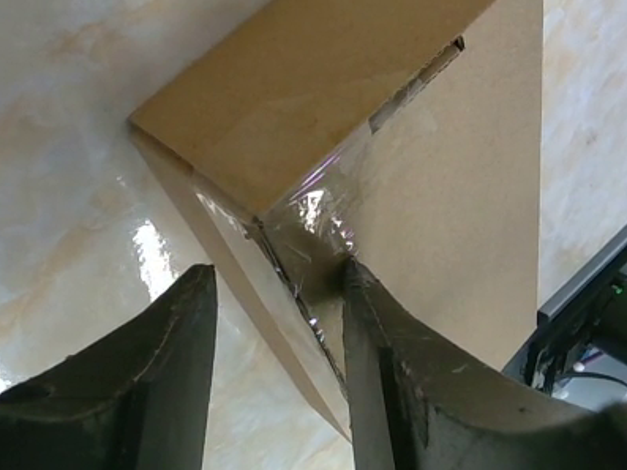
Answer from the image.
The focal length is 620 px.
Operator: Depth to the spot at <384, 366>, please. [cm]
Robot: Roughly 9.0 centimetres from the viewpoint.
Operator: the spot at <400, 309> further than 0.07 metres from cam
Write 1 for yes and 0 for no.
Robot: 1
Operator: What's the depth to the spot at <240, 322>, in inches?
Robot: Somewhere near 8.5 inches.
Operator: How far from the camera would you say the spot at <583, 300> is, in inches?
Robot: Maybe 19.6 inches.
